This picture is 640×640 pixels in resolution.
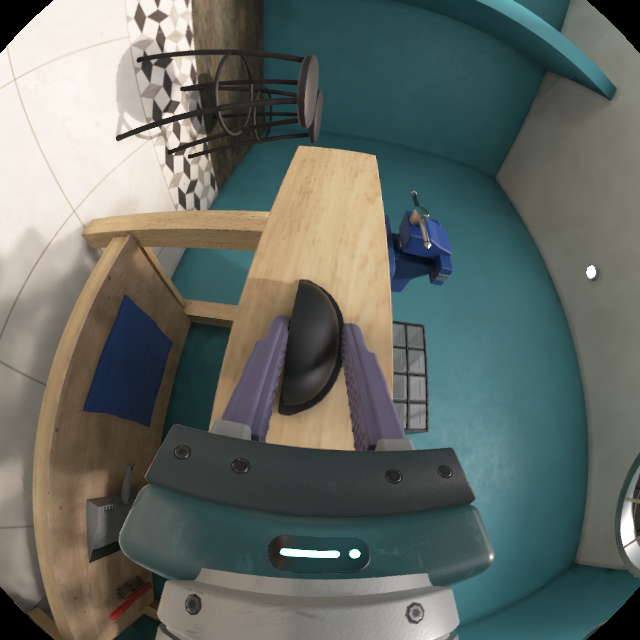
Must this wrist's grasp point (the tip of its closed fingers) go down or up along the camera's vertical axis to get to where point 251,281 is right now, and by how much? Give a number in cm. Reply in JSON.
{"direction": "up", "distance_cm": 3.8}

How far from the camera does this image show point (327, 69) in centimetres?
142.5

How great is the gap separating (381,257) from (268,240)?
103mm

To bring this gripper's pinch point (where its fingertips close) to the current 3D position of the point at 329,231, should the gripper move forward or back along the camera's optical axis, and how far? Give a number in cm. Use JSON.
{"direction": "forward", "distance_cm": 5.8}

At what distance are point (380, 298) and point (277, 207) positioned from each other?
0.142 meters

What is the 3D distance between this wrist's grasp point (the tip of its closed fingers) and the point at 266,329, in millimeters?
36

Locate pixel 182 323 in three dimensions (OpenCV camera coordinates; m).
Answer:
(-0.540, 0.014, 0.886)

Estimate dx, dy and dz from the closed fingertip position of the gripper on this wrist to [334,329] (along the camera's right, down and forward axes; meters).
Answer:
(0.012, -0.001, -0.004)

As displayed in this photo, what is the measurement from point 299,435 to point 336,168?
30.7cm

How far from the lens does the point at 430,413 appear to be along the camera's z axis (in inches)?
35.75

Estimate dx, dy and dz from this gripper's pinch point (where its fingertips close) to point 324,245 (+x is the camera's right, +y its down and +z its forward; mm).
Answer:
(7, -74, 49)

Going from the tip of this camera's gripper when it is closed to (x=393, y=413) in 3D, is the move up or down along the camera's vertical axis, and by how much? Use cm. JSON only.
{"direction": "down", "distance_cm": 2.8}

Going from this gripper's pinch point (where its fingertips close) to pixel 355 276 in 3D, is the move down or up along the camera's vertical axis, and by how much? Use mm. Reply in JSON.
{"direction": "up", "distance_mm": 43}

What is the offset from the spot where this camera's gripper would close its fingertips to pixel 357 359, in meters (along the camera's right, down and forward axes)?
(0.021, 0.013, -0.045)

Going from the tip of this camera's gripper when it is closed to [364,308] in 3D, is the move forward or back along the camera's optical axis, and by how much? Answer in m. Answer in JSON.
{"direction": "forward", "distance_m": 0.022}

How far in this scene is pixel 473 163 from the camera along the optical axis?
6.602 feet

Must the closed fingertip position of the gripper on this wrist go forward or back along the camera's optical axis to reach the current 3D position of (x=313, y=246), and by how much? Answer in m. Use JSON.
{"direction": "forward", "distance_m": 0.048}

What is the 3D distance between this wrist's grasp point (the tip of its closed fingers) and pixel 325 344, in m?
0.018

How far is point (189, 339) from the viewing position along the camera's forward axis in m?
0.982

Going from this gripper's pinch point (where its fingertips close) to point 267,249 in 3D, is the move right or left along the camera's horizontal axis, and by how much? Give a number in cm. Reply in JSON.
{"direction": "left", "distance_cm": 4.3}
